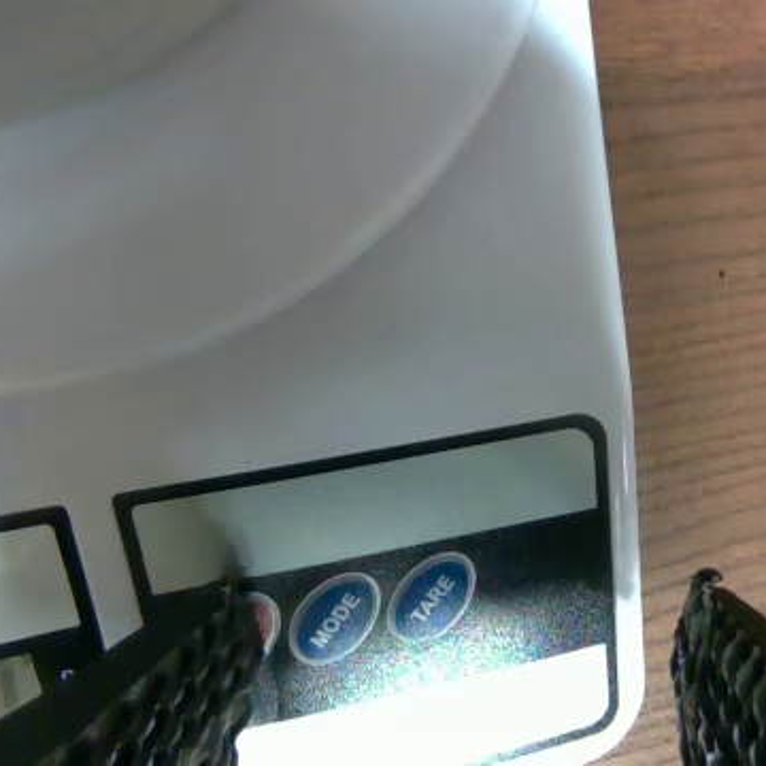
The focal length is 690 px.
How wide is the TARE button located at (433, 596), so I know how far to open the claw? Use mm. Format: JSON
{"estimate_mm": 15}
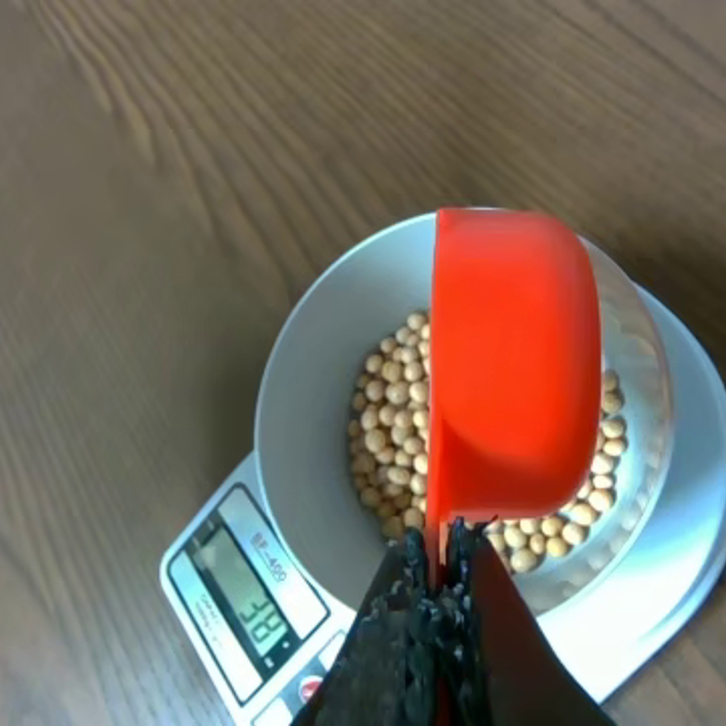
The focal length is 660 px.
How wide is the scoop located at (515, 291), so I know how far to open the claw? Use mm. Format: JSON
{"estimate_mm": 26}
